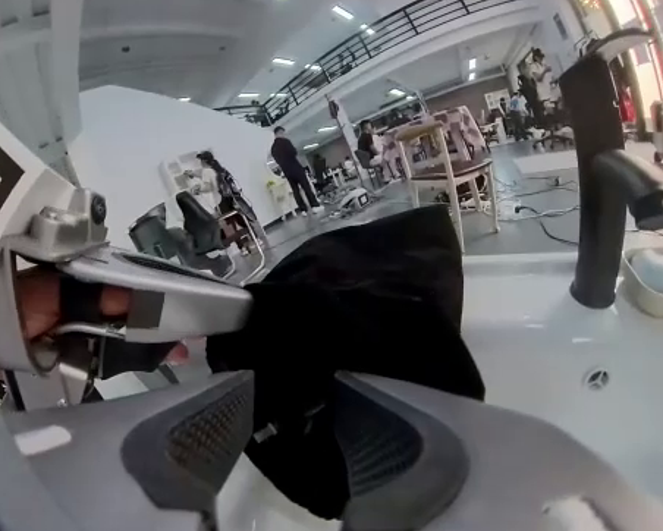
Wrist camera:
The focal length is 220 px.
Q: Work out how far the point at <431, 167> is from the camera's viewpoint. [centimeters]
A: Roughly 127 cm
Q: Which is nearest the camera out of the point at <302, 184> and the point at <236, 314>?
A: The point at <236, 314>
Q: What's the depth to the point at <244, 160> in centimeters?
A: Roughly 378 cm
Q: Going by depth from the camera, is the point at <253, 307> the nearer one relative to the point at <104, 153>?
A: Yes
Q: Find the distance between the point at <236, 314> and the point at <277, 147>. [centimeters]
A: Roughly 394 cm
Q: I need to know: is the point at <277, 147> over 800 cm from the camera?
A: No
